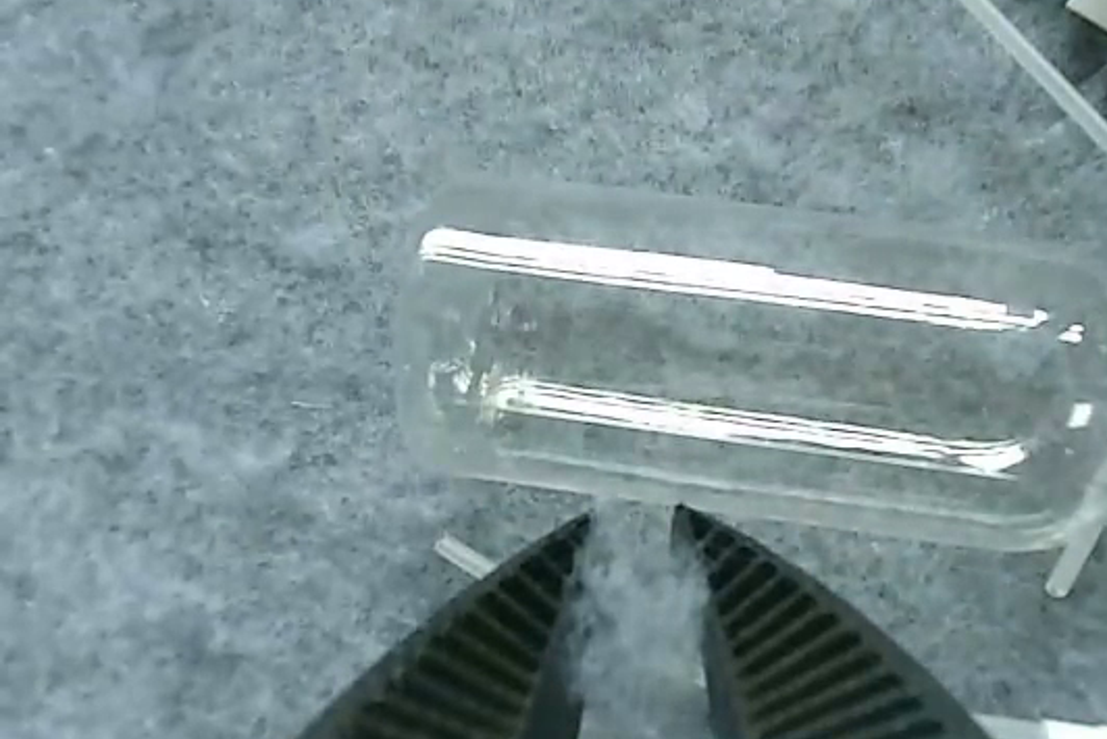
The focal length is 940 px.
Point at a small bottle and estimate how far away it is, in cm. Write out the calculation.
Location: (723, 357)
Edges: (825, 524), (866, 219)
Size in pixels = √((866 − 825)² + (524 − 219)²) = 308 px
Real size ≈ 4.9 cm
Depth = focal length × real size ÷ size in pixels = 940 × 4.9 ÷ 308 = 15.0 cm
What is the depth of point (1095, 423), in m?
0.14
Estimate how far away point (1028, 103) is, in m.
0.15
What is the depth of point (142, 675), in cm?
14.5
